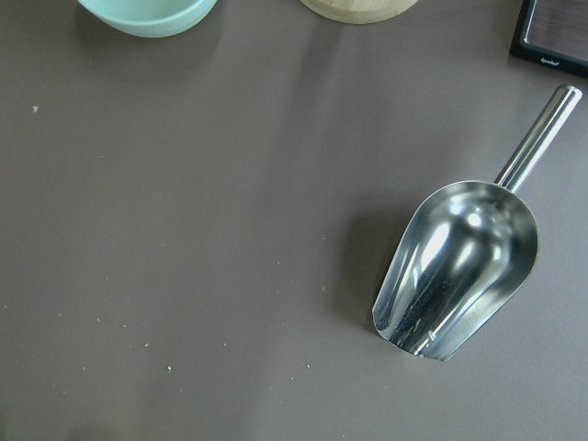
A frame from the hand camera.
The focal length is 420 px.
From where the picture was taken, pixel (197,370) is about 14 inches away.
The distance between the camera and pixel (373,83) comes out to 15 inches.
Pixel (299,34) has a depth from the camera of 15 inches.
In this image, the depth of pixel (417,418) is roughly 13 inches.
From pixel (490,385) to pixel (19,293) it is 16 inches.
Pixel (19,293) is at a depth of 14 inches.
In the real scene, pixel (79,145) and pixel (299,34) are separated by 9 inches, point to point.
